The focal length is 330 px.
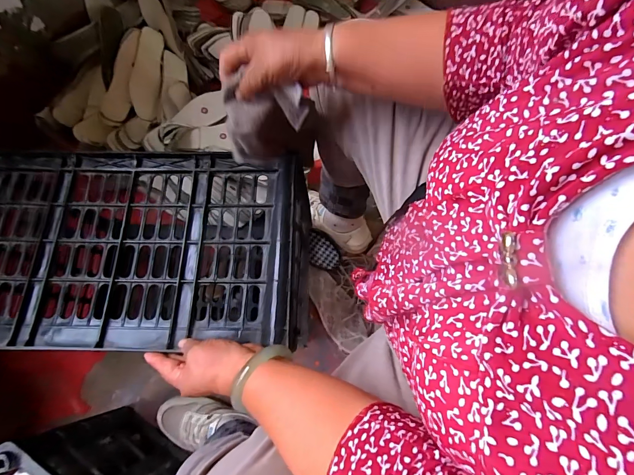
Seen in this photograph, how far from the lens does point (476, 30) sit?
298mm

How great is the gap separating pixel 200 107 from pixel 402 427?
81.6cm

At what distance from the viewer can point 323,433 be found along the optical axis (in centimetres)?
27.2

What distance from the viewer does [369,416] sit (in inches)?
10.70

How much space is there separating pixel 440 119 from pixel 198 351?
39.2cm

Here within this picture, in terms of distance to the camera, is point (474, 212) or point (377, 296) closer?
point (474, 212)

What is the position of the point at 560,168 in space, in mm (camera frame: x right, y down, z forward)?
(116, -33, 155)

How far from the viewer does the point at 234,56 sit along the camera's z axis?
376 mm

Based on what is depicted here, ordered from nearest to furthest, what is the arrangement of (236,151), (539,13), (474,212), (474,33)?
(474,212) < (539,13) < (474,33) < (236,151)

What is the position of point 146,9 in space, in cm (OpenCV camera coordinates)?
(-42.5, -57.1, 83.5)

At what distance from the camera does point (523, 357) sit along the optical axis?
0.156m

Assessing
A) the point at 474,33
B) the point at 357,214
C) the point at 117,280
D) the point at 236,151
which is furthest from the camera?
the point at 357,214

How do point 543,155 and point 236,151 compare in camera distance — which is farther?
point 236,151

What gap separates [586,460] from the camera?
132 mm

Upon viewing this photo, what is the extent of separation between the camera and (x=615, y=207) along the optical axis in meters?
0.146

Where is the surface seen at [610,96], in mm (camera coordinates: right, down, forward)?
(146, -70, 160)

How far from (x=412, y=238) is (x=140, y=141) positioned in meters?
0.750

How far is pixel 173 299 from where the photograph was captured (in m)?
0.439

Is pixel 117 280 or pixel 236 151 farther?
pixel 117 280

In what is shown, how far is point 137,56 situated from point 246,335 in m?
0.796

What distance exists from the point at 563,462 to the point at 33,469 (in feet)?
1.898

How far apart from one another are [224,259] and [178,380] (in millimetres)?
152

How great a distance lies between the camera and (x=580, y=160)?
148 mm
